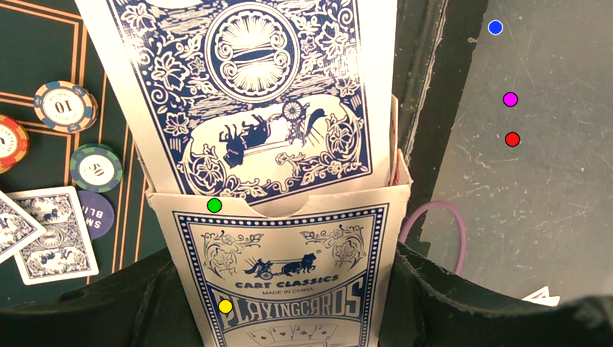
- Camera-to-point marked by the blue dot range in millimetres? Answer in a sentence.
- I'd estimate 360 millimetres.
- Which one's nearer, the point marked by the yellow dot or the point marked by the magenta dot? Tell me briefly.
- Looks like the point marked by the yellow dot.
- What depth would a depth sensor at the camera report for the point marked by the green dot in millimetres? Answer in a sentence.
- It's 81 millimetres away.
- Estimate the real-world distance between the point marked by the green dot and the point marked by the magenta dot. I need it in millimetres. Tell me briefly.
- Around 415 millimetres, point to point.
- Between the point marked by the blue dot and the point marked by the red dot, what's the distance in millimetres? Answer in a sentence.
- My estimate is 134 millimetres.
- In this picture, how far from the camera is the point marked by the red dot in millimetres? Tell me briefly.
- Close to 402 millimetres.
